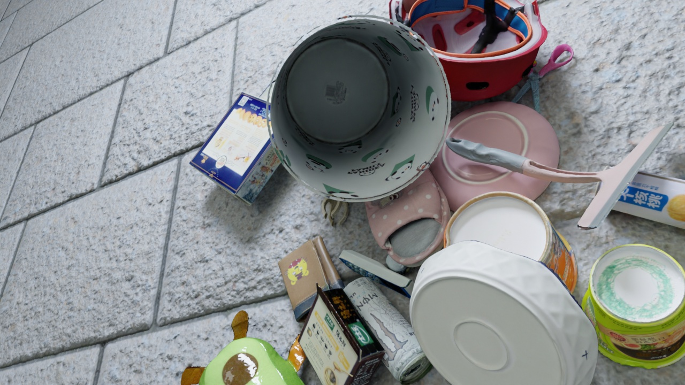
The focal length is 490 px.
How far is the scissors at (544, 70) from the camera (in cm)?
74.9
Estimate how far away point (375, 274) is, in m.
0.688
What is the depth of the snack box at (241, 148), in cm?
92.0
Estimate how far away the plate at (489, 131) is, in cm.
71.3
